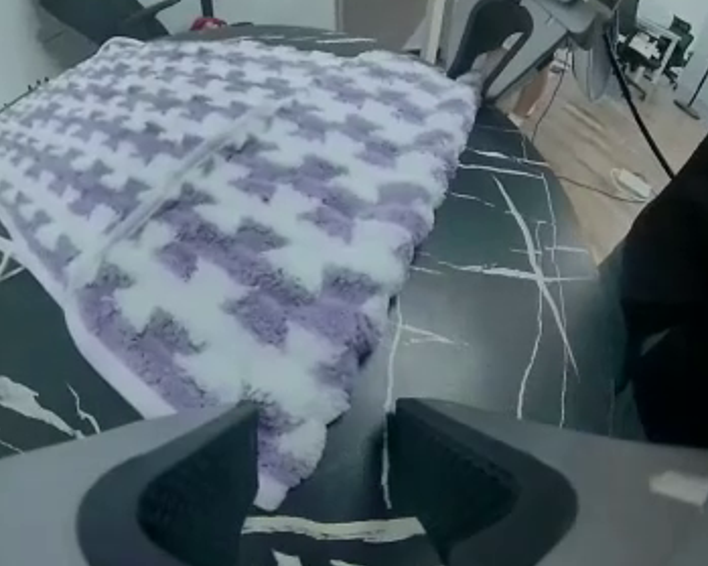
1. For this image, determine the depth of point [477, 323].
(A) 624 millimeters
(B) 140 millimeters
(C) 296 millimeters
B
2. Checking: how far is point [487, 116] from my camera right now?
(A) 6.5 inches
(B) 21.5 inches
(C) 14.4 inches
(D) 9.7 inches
D
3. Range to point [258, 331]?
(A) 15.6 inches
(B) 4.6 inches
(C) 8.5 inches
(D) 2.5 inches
B
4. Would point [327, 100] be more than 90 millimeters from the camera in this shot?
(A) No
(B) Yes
B
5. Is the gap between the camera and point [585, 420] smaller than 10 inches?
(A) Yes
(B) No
A
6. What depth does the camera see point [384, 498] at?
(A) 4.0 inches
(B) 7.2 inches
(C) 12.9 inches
A
